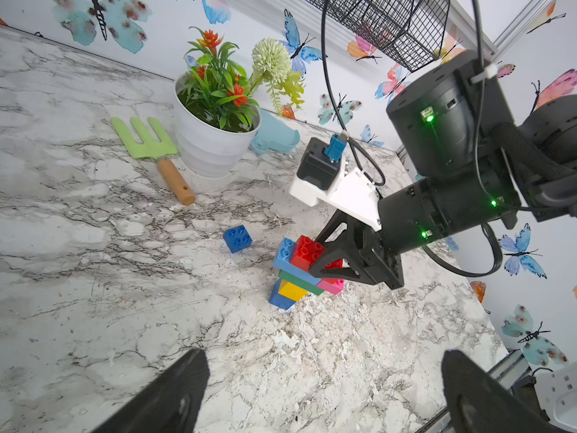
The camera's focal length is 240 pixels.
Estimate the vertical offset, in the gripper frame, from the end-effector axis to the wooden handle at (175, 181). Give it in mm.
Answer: It's 30 mm down.
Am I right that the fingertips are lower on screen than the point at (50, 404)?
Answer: No.
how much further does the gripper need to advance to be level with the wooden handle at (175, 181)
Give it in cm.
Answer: Roughly 29.7 cm ahead of the tips.
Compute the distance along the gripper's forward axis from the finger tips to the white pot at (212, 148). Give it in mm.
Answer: 318 mm.
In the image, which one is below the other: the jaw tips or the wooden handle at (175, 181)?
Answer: The jaw tips appear below the wooden handle at (175, 181) in the image.
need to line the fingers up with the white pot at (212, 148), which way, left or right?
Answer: Should be left.
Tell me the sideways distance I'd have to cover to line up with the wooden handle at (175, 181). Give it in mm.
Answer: Something like 225 mm left.
